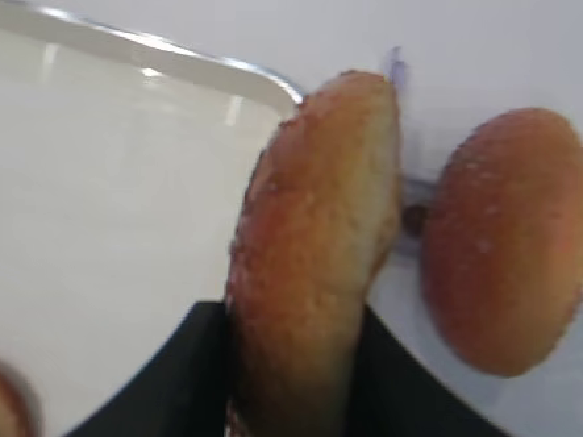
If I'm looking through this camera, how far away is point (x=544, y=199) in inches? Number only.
7.5
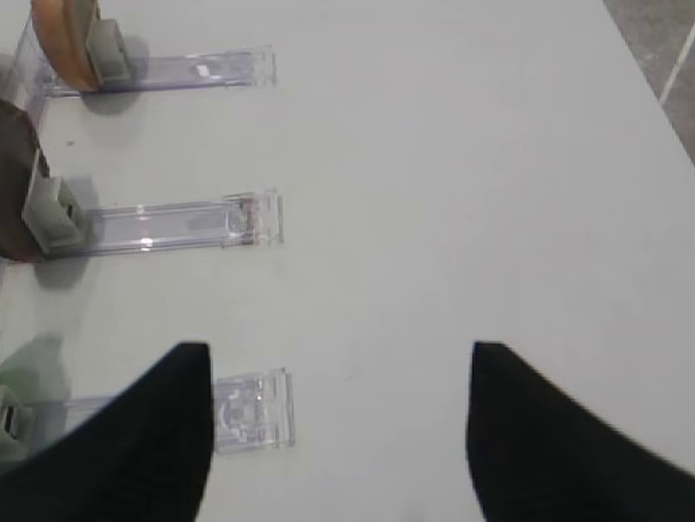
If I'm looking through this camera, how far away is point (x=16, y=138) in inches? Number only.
14.1
